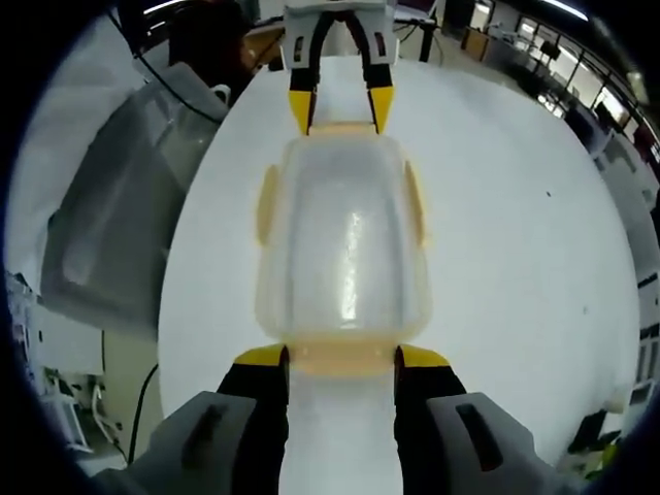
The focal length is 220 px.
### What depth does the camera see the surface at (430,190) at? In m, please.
0.24

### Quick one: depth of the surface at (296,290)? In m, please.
0.19

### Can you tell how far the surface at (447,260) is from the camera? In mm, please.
204

